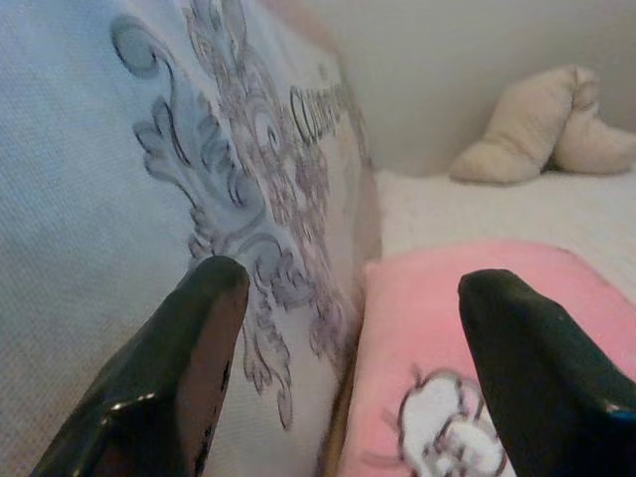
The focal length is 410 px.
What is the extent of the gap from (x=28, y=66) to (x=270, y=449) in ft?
0.569

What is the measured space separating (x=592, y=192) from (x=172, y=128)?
1008mm

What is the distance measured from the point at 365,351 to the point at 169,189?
217 millimetres

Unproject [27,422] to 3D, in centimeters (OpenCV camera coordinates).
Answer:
(-6.3, 4.0, 8.8)

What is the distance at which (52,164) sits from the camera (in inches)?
4.17

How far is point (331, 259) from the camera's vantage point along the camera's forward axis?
38.1 centimetres

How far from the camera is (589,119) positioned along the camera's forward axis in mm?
1041

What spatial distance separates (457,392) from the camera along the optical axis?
24.9 cm

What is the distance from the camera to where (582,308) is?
325mm

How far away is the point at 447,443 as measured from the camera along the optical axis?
0.227m

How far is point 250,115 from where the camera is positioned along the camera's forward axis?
0.256m

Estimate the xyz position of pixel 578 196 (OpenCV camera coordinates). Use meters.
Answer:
(0.565, -0.094, 0.902)

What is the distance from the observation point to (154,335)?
0.223 ft

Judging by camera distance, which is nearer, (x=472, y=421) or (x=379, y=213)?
(x=472, y=421)

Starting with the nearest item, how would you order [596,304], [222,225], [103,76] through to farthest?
[103,76], [222,225], [596,304]

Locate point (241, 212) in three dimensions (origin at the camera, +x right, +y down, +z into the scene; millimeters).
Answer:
(-40, -13, 204)

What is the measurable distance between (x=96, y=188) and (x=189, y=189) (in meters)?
0.047

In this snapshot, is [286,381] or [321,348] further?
[321,348]

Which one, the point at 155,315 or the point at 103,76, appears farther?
the point at 103,76

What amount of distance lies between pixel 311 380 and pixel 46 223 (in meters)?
0.193

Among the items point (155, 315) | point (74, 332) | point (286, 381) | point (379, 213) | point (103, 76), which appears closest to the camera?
point (155, 315)

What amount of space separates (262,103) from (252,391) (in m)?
0.195

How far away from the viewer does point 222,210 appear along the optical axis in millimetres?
186
